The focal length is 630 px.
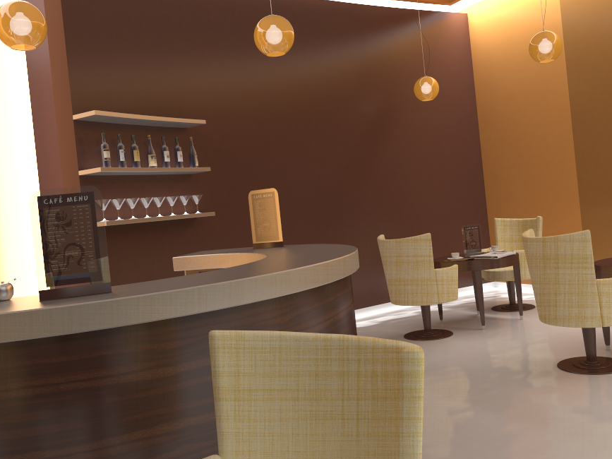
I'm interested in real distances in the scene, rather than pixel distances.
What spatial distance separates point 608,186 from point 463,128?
84.9 inches

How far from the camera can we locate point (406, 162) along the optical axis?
7.96 m

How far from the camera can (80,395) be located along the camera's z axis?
219 centimetres

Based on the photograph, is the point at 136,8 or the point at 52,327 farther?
the point at 136,8

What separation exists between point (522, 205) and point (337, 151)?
255cm

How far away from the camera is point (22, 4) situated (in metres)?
3.70

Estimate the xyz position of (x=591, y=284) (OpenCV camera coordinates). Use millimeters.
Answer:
(1918, 372, 4210)

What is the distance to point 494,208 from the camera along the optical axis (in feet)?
27.7

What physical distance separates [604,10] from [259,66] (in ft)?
12.4

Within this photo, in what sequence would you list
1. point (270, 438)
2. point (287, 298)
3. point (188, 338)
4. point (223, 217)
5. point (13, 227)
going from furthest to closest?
point (223, 217)
point (13, 227)
point (287, 298)
point (188, 338)
point (270, 438)

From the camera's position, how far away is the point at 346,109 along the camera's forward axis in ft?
24.6

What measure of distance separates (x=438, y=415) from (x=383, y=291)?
12.7ft

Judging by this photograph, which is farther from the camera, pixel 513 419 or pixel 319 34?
pixel 319 34

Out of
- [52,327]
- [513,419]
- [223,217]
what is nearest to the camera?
[52,327]

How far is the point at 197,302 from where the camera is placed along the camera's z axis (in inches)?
90.7

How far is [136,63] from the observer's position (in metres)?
5.58

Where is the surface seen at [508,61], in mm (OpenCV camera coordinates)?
(2591, -2145, 7942)

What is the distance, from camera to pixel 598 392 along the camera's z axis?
398cm

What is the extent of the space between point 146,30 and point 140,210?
1.67 metres

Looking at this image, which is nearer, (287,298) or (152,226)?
(287,298)

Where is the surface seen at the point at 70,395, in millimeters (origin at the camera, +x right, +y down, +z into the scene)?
(-816, 575, 2185)

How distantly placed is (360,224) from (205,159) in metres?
2.24

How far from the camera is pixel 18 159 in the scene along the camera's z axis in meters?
5.40
